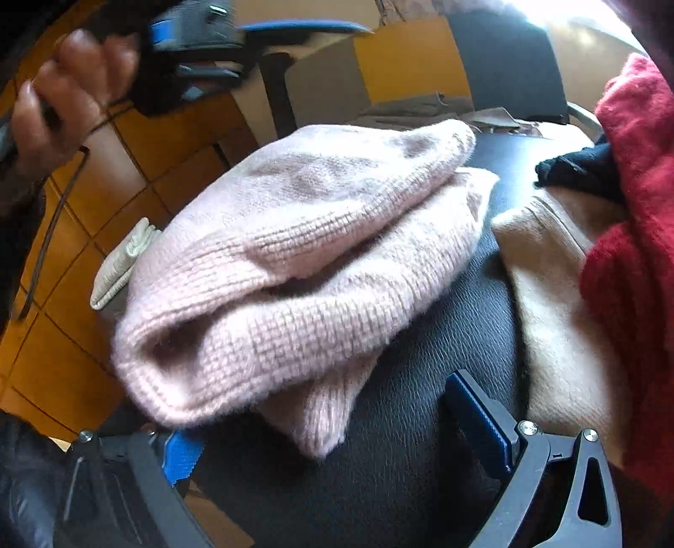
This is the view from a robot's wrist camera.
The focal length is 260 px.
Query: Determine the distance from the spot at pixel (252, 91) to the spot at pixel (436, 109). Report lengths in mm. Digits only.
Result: 1154
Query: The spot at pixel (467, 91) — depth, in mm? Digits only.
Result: 641
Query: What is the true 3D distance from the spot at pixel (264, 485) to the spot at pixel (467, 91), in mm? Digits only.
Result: 1029
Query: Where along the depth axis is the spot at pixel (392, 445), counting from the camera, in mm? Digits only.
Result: 85
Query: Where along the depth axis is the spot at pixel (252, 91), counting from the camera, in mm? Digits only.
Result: 1227
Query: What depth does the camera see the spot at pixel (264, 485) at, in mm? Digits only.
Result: 85
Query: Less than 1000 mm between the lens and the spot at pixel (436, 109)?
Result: yes
